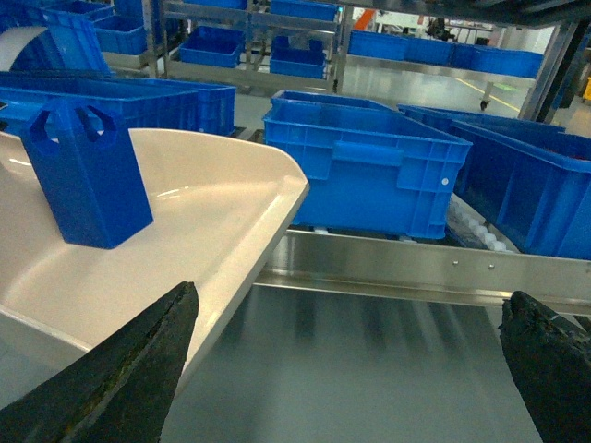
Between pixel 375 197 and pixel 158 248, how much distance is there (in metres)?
0.39

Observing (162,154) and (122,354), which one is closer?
(122,354)

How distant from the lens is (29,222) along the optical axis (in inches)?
9.63

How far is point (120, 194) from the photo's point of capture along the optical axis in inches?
10.07

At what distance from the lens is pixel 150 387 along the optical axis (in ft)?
0.24

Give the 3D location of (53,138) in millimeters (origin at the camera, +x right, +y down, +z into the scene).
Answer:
(-166, -60, 246)

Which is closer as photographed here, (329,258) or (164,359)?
(164,359)

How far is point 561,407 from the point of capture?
7.5 centimetres

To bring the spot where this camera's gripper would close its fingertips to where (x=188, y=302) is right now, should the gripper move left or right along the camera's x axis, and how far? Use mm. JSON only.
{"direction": "left", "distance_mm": 37}

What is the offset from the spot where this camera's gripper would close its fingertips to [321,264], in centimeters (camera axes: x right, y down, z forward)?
(2.0, 3.1, 45.7)

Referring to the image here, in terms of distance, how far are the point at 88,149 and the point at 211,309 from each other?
127 millimetres

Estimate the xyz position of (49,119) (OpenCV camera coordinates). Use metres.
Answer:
(-0.166, -0.072, 0.242)

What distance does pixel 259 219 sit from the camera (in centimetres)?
27.3

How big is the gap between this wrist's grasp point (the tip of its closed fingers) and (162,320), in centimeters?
4.4

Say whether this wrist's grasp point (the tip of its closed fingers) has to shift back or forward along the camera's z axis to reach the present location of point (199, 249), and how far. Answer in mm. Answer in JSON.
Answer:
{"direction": "forward", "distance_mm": 164}

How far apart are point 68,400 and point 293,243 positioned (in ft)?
1.59

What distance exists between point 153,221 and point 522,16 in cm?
136.5

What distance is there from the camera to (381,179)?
1.866 feet

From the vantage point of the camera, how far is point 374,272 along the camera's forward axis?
0.56 metres

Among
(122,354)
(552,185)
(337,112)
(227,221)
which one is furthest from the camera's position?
(337,112)

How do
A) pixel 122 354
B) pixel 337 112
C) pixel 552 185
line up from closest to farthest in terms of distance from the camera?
pixel 122 354, pixel 552 185, pixel 337 112

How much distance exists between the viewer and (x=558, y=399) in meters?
0.08

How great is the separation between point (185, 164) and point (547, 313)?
303mm

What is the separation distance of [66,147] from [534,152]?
61.9cm

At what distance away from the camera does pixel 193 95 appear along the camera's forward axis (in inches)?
33.93

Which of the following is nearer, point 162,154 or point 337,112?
point 162,154

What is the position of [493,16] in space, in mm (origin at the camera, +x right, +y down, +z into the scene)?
(620, -692, 1201)
